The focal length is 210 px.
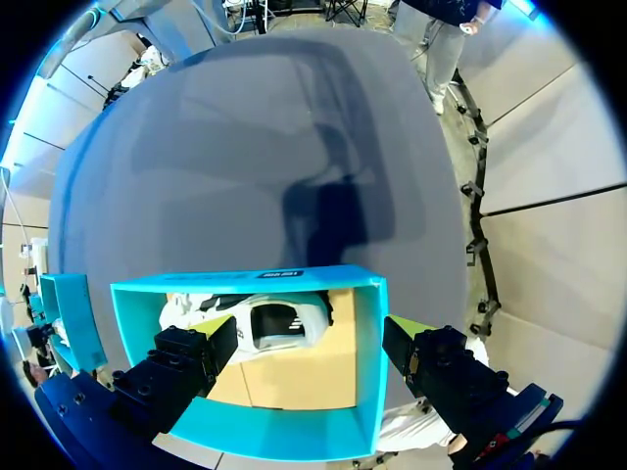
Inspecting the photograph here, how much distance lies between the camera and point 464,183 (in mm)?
1089

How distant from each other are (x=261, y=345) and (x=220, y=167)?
0.304 meters

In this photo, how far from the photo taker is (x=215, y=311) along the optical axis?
0.787 ft

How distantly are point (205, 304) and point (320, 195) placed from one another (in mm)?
247

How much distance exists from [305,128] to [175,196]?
0.281 metres

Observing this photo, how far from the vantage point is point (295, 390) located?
313 mm

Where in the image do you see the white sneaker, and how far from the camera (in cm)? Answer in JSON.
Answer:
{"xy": [269, 319], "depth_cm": 28.6}

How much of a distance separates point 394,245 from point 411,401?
1.175 ft

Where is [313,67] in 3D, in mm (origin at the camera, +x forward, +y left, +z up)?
(347, -5, 390)

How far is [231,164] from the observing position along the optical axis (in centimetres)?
33.9

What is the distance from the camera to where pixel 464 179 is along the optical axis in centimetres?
109.0

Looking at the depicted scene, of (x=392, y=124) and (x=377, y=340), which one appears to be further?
(x=392, y=124)

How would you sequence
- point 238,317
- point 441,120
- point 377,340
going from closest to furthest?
point 377,340
point 238,317
point 441,120

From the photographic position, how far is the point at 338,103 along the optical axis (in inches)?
13.45

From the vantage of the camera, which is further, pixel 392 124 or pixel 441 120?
pixel 441 120

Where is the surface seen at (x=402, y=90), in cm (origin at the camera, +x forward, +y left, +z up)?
(34.2, -20.3, 33.5)

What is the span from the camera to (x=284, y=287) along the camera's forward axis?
0.190m

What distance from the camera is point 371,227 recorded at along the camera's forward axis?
0.331 metres
